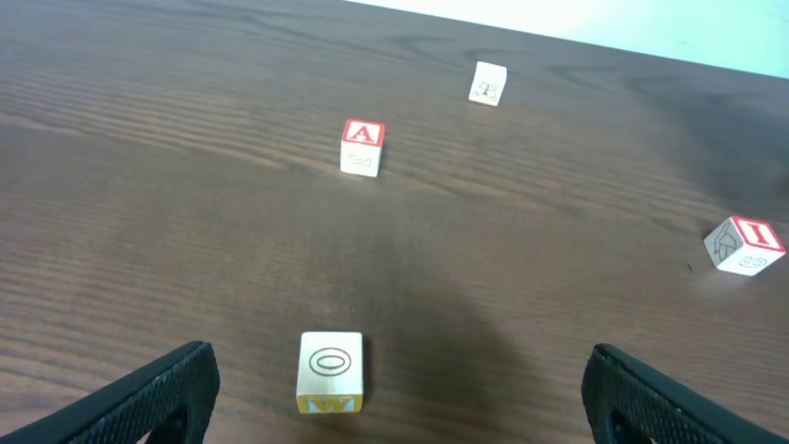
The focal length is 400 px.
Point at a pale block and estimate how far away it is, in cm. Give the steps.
Location: (363, 135)
Edges: (357, 174), (365, 121)
Apparent span = √((365 - 357)² + (174 - 121)²) = 54 px
Physical span ≈ 4.1 cm
Depth = focal length × physical span / apparent span = 400 × 4.1 / 54 = 30.4 cm
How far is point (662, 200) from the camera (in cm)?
34.7
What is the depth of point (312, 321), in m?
0.23
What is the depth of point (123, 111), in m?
0.33
